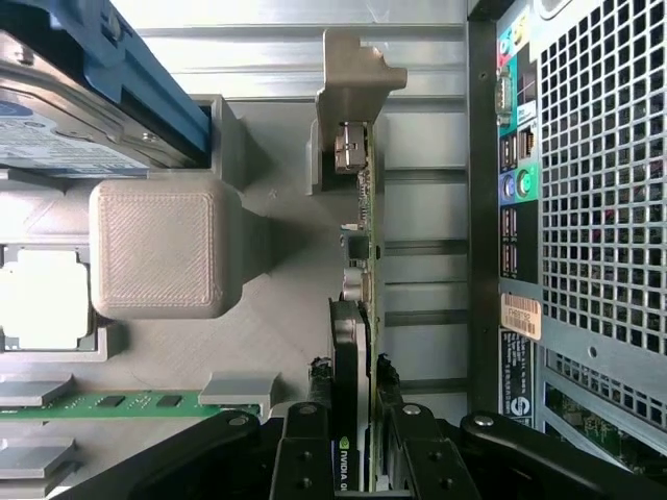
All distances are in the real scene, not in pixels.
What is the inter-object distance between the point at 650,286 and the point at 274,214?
166 mm

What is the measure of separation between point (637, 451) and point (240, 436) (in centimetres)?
23.0

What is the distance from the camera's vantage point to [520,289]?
0.193m

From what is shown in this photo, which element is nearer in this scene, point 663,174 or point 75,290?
point 663,174

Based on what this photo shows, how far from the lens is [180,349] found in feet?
0.731

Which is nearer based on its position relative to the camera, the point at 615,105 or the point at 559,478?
the point at 559,478

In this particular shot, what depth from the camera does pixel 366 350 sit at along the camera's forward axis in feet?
0.443

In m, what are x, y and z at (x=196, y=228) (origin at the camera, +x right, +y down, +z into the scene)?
(-0.027, -0.005, 0.082)

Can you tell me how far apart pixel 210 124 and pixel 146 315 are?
0.402 ft

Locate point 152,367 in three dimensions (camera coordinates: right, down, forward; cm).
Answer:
(-9.8, 6.1, 22.3)

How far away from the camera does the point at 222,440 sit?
0.091m

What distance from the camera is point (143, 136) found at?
0.444 feet

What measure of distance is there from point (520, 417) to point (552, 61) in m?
0.174

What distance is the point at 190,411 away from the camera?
199 millimetres

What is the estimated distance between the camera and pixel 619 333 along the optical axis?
13.2 cm

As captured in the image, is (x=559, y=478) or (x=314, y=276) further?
(x=314, y=276)

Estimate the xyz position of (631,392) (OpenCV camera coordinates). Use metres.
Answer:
(0.096, 0.044, 0.131)

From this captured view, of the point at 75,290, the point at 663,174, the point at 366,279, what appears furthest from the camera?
the point at 75,290

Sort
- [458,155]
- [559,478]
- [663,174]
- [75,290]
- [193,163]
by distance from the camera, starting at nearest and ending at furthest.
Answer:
[559,478] → [663,174] → [193,163] → [75,290] → [458,155]

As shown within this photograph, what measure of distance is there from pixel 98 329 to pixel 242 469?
151mm

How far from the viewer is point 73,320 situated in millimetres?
204

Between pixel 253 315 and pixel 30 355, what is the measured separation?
11.5 centimetres

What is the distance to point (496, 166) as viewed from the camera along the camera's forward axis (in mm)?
211
